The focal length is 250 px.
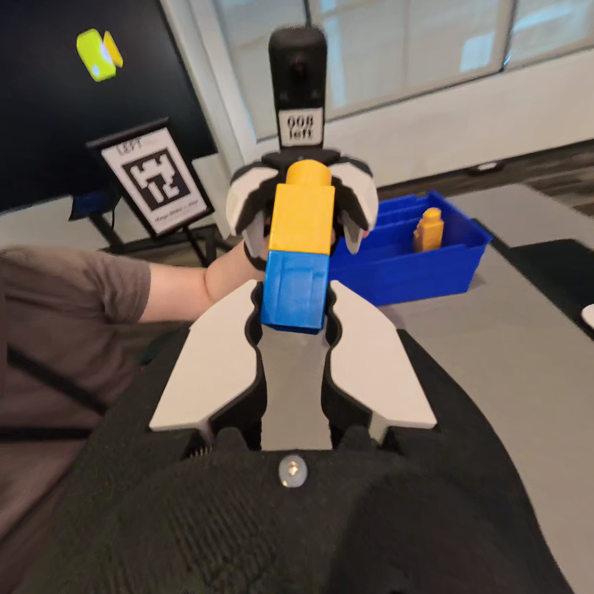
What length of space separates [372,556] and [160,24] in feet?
5.229

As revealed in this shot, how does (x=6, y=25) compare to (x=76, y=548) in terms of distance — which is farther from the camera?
(x=6, y=25)

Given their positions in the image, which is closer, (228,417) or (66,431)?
(228,417)

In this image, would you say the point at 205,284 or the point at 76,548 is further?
the point at 205,284

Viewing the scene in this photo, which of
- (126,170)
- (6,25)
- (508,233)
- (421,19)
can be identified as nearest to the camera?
(508,233)

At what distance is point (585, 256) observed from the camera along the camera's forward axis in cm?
40.3

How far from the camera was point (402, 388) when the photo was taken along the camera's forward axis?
0.071m

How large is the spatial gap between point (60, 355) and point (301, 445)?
33.3 cm

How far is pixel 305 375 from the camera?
365mm

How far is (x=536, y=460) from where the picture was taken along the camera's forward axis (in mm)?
235

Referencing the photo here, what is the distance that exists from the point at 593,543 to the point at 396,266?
0.995ft

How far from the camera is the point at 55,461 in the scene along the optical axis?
289 millimetres

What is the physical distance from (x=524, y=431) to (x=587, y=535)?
7.7 centimetres

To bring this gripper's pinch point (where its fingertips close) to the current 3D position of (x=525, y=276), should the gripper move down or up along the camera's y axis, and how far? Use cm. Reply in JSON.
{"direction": "up", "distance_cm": 2.7}

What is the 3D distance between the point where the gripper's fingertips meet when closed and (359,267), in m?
0.246

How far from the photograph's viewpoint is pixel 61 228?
272.5 centimetres

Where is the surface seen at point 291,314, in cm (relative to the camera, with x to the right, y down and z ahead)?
(-0.3, 0.8, 12.0)

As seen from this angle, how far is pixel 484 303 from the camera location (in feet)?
1.260

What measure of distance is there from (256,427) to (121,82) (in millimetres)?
1569

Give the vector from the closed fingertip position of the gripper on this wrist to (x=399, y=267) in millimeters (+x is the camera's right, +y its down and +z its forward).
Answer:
(153, -37, 223)

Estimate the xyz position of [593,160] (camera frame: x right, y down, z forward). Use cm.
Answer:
(254.0, -117.1, 213.7)

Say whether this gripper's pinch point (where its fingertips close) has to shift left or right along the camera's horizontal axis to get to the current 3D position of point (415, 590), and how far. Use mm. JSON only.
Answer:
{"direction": "right", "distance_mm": 19}

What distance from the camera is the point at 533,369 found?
294 millimetres

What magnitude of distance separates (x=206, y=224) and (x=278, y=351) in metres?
3.013

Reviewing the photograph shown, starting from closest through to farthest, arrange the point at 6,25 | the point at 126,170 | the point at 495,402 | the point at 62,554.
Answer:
the point at 62,554 → the point at 495,402 → the point at 126,170 → the point at 6,25

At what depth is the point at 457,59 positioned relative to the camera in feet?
6.988

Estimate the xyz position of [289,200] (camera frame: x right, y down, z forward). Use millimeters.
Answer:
(-4, -52, 133)
